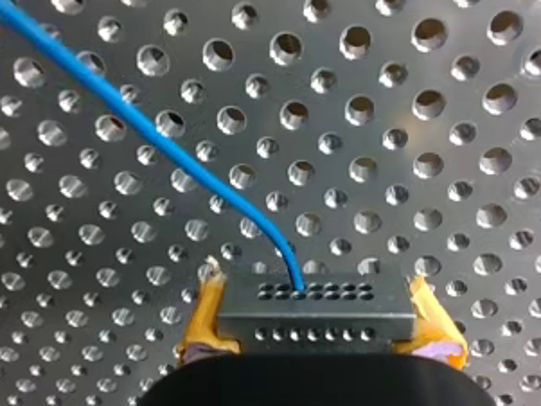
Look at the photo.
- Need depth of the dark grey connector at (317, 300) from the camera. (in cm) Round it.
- 11 cm.
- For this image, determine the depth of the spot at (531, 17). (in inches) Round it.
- 6 in.
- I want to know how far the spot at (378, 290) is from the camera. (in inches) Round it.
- 5 in.
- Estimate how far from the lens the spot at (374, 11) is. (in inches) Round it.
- 6 in.
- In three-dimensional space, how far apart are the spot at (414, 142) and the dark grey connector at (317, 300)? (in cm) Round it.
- 7 cm.
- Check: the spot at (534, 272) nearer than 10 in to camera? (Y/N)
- Y.
